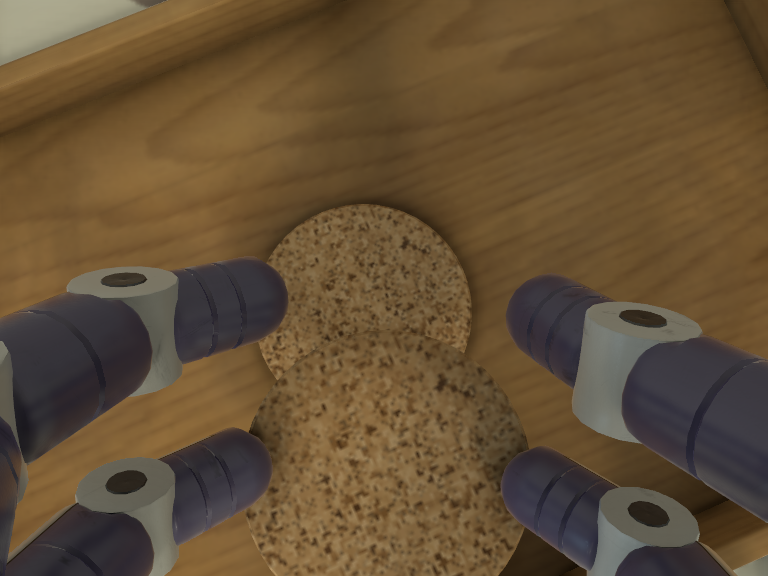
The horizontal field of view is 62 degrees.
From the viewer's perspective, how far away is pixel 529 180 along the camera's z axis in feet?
0.997

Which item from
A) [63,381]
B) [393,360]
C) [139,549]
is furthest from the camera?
[393,360]

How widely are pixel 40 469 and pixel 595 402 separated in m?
0.255

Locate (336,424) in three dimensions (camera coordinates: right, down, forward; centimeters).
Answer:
(-1.6, 4.7, 22.0)

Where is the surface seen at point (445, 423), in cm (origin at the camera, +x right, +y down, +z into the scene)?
(2.1, 4.7, 21.9)

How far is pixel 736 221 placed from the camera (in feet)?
0.993

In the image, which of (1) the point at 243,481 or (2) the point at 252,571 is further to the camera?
(2) the point at 252,571

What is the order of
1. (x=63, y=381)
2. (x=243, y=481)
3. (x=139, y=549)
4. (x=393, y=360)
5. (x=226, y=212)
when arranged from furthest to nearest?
(x=226, y=212), (x=393, y=360), (x=243, y=481), (x=139, y=549), (x=63, y=381)

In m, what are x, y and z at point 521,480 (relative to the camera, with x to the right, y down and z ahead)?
(0.042, 0.059, 0.196)

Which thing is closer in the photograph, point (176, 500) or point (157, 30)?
point (176, 500)

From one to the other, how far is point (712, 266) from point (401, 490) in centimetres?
18.8

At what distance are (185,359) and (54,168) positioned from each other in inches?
7.42

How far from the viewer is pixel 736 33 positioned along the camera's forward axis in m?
0.311

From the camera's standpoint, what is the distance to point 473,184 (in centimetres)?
30.3

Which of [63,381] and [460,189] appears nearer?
[63,381]

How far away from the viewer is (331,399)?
0.723ft

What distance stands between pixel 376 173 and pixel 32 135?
16.5 cm

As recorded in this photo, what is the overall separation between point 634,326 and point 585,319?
1.2cm

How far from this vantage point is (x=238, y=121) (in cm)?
30.5

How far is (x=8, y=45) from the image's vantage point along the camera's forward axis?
0.318 m

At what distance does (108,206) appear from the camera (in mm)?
301

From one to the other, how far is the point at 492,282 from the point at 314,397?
11.6 cm

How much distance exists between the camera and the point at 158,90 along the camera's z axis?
1.006 ft
